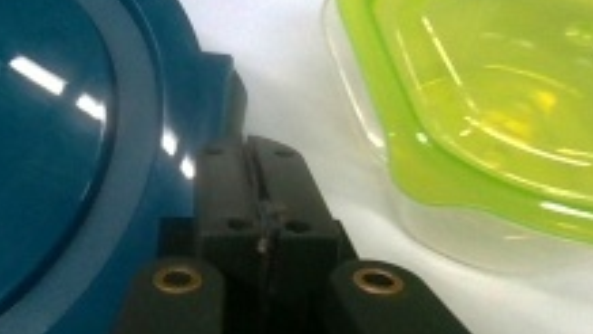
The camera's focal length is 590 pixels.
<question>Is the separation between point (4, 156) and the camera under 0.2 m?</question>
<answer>yep</answer>
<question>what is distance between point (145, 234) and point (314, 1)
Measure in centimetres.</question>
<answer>15.5</answer>
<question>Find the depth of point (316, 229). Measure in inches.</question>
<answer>3.1</answer>
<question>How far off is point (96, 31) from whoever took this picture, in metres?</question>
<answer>0.120</answer>
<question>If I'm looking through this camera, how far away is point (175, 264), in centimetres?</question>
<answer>7.2</answer>
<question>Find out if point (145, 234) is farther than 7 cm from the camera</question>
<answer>yep</answer>
